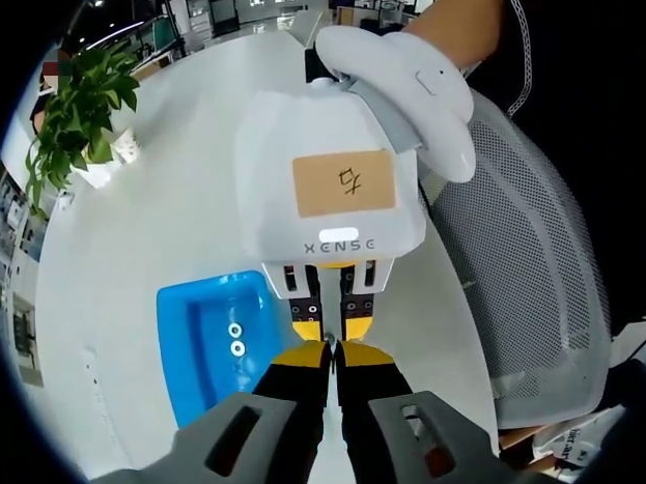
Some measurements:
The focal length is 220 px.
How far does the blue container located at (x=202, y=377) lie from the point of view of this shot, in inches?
7.0 inches
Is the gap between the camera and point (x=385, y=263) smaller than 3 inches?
nope
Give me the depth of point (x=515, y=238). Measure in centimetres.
18.4 centimetres
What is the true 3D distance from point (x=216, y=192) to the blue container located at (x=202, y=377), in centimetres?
24.4 centimetres
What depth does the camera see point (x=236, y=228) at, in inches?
10.2 inches
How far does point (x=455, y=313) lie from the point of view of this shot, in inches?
8.2 inches
